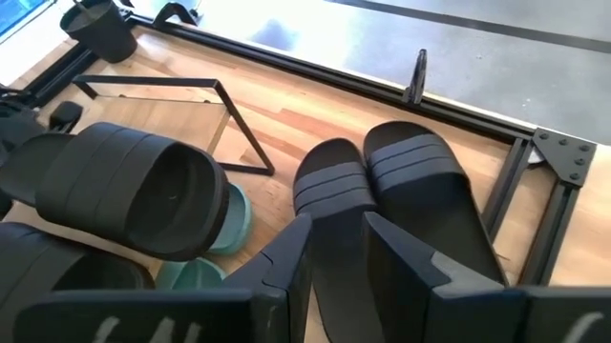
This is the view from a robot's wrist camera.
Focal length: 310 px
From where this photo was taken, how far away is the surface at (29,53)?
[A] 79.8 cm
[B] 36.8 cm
A
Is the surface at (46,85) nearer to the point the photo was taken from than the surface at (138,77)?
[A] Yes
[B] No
B
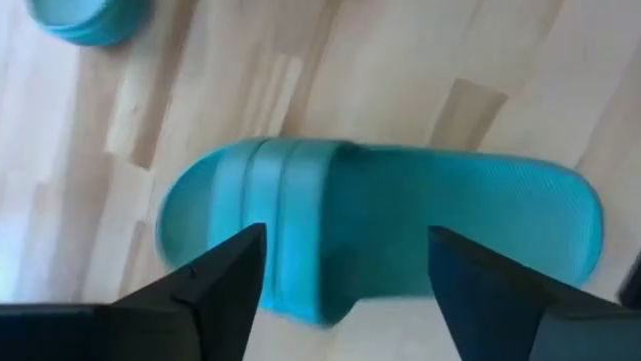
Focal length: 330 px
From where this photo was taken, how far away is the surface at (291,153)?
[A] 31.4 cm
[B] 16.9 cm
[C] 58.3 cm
B
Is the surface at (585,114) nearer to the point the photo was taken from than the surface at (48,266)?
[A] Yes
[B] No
A
